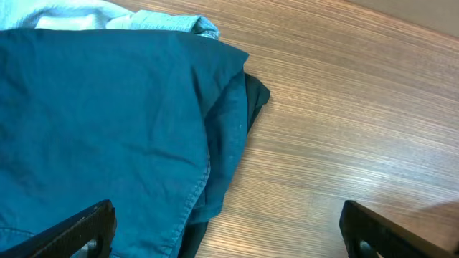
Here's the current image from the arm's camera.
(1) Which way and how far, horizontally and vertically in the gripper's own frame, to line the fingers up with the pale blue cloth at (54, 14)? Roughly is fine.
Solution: The sideways and vertical offset from the gripper's axis to the pale blue cloth at (54, 14) is 18 centimetres left and 7 centimetres up.
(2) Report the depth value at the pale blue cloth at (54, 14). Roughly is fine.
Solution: From the lens, the pale blue cloth at (54, 14) is about 24 centimetres away.
